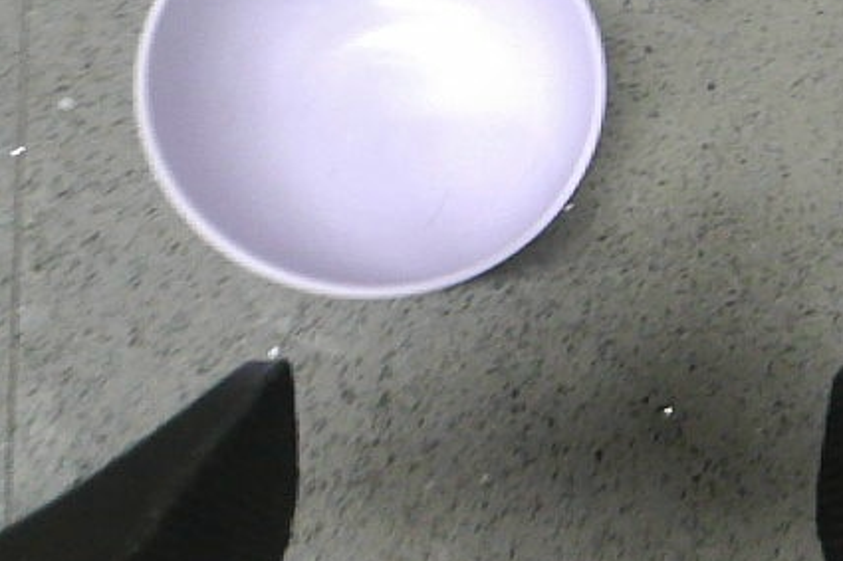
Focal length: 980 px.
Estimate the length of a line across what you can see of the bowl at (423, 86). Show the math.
True span ≈ 13.2 cm
Edge pixels: (135, 86), (603, 86)
Span in the image = 603 - 135 = 468 px
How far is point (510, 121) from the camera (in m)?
0.33
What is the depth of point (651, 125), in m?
0.36
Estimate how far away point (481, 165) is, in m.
0.33
